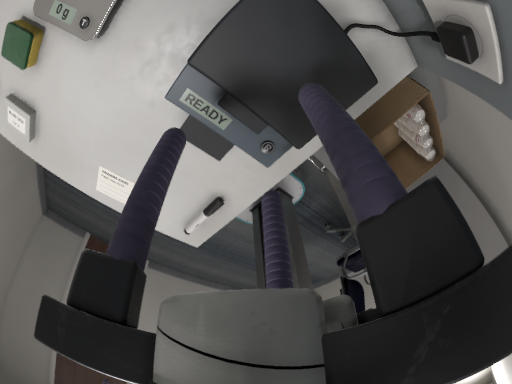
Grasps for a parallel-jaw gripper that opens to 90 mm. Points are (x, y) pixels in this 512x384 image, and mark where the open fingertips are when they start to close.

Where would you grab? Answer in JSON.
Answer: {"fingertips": [[194, 210], [208, 218]]}

